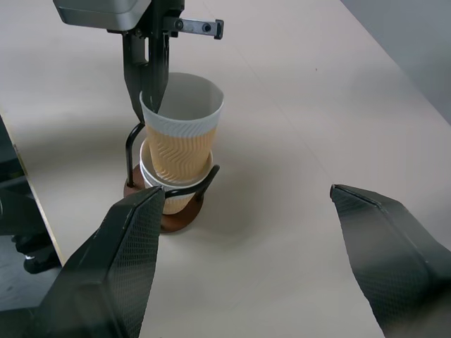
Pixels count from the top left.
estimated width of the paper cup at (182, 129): 5.8 cm
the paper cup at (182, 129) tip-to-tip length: 9.6 cm
